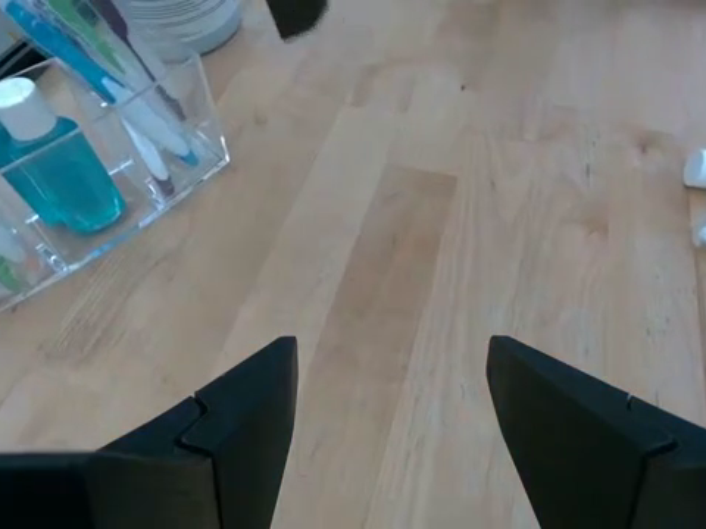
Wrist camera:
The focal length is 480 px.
Prompt: camera to the holder at (49, 191) distance pls
Give it in cm. Return JSON.
Response: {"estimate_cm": 24.1}

Prompt: camera to the spot at (646, 368) distance pls
Give it in cm. Return JSON.
Response: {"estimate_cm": 23.1}

Prompt: camera to the spot at (308, 229) distance pls
Give it in cm. Return JSON.
Response: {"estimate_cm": 28.6}

Prompt: camera to the spot at (8, 329) distance pls
Give it in cm. Return JSON.
Response: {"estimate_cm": 25.4}

Prompt: camera to the spot at (27, 159) distance pls
Give it in cm. Return JSON.
Response: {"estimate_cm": 21.8}

Prompt: camera to the spot at (239, 318) distance pls
Give it in cm. Return JSON.
Response: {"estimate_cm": 25.4}

